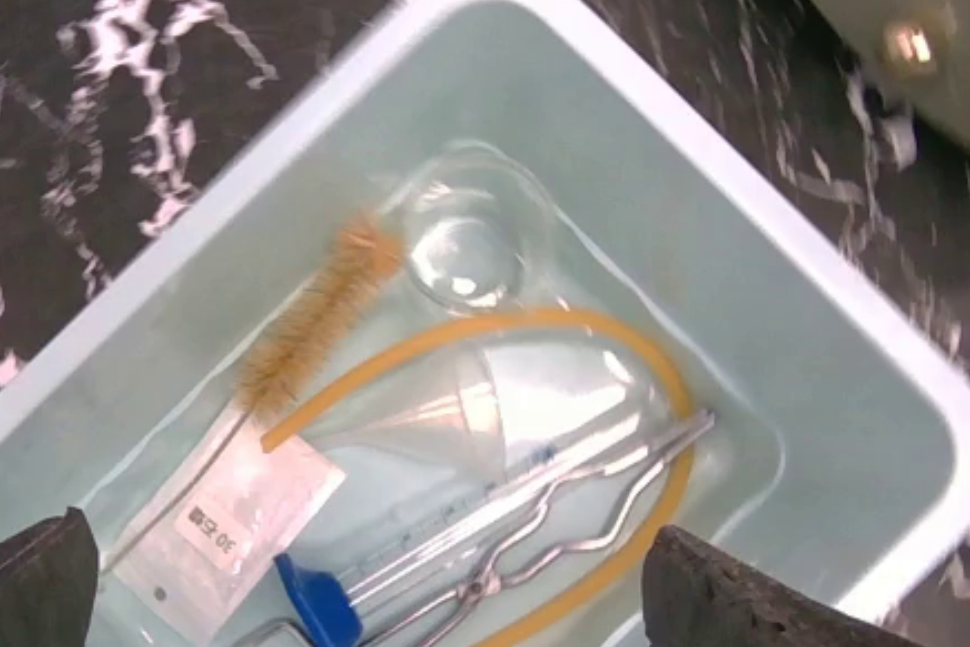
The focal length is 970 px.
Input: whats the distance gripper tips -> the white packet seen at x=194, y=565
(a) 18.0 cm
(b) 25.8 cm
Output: b
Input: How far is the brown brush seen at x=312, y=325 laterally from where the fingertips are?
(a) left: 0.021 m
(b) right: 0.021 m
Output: a
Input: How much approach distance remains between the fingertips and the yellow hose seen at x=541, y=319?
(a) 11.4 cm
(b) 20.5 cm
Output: b
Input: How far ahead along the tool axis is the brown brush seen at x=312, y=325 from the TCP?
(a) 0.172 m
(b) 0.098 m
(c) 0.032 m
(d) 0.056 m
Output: a
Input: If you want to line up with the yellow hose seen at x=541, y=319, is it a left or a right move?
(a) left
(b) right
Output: b
